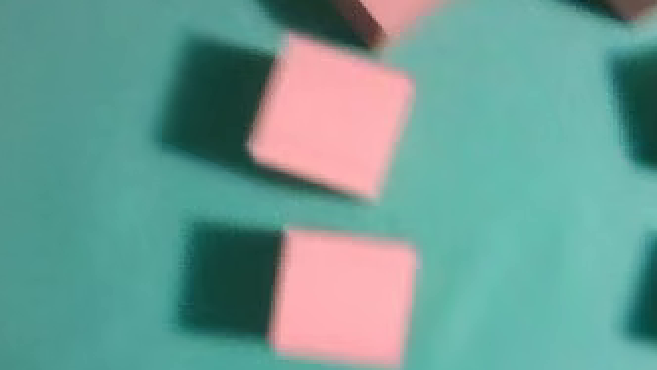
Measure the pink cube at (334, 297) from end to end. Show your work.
Physical span ≈ 3.2 cm
Opposite edges: (275, 289), (410, 308)
Span in pixels = √((410 − 275)² + (308 − 289)²) = 136 px
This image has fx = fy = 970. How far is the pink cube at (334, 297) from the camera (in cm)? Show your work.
Depth = focal length × physical span ÷ span in pixels = 970 × 3.2 ÷ 136 = 22.8 cm
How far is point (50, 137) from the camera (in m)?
0.24
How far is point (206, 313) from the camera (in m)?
0.25
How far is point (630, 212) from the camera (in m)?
0.26
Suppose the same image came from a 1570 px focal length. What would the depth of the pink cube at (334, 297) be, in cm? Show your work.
Depth = focal length × physical span ÷ span in pixels = 1570 × 3.2 ÷ 136 = 36.9 cm
